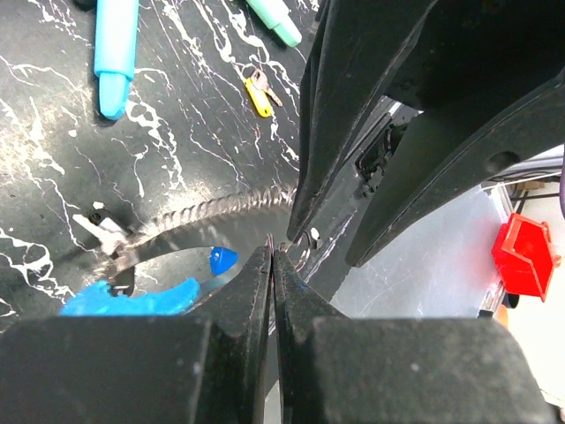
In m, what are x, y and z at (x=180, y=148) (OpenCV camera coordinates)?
(-0.098, -0.068, 0.354)

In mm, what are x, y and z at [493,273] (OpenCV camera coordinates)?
(518, 139, 817)

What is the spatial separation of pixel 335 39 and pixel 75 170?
280mm

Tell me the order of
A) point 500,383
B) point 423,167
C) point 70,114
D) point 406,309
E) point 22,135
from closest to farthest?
point 500,383 < point 423,167 < point 22,135 < point 70,114 < point 406,309

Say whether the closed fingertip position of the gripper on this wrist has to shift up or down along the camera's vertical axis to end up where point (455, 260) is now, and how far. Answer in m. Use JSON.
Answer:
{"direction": "down", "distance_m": 0.074}

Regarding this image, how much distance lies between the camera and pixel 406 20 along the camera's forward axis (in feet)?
0.251

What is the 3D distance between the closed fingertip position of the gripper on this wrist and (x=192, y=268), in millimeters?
229

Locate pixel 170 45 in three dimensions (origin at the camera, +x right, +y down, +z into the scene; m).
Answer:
(-0.107, -0.173, 0.351)

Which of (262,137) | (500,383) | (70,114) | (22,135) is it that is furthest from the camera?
(262,137)

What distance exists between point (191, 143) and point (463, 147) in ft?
0.984

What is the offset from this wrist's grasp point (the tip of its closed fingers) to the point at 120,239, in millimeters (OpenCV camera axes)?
(-140, 5, 165)

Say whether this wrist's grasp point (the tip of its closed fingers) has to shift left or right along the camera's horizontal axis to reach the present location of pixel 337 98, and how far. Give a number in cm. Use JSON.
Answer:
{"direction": "right", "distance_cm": 2.1}

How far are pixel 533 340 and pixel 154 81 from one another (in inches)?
105.54

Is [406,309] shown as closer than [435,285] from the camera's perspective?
Yes

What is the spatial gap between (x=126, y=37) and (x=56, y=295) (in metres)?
0.227

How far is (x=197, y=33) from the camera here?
0.369 meters

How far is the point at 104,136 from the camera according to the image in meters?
0.311

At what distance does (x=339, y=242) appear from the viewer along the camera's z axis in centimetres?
49.4

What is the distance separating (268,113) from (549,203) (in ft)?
9.296

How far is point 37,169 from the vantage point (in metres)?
0.279

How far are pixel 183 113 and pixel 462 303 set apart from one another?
0.670m

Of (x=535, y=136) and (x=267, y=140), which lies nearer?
(x=535, y=136)

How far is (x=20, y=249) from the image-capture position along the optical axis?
0.271 m

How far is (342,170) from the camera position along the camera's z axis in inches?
19.90

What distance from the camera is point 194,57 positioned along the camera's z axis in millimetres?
366

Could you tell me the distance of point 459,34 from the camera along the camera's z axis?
0.316ft

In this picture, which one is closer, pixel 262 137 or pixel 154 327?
pixel 154 327
